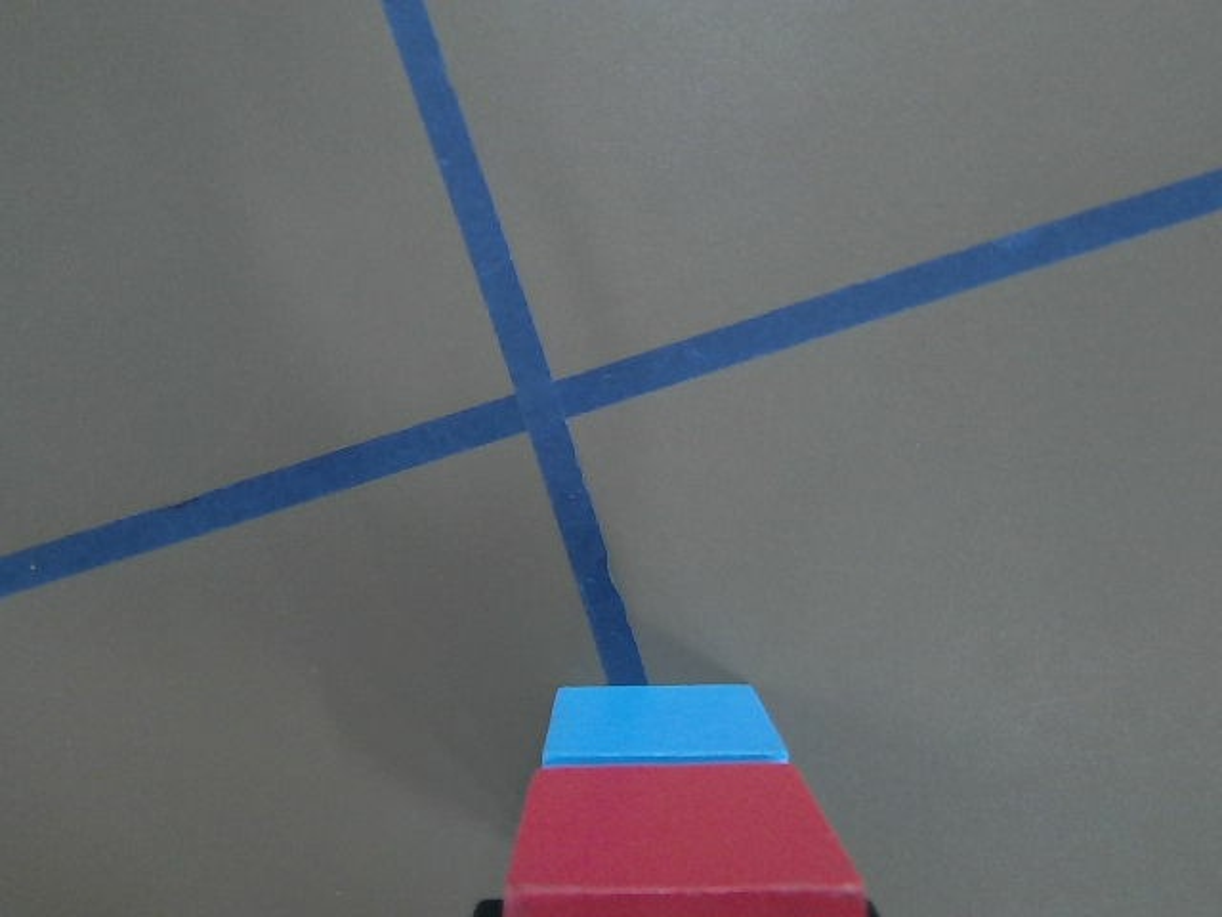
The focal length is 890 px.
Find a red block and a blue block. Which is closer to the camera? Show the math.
Red block: at (707, 839), depth ≈ 14.6 cm
Blue block: at (652, 725), depth ≈ 19.6 cm
Compare the depths: 14.6 < 19.6
Closer to the camera: red block
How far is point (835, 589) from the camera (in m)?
0.23
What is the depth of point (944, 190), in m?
0.22
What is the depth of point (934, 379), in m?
0.22
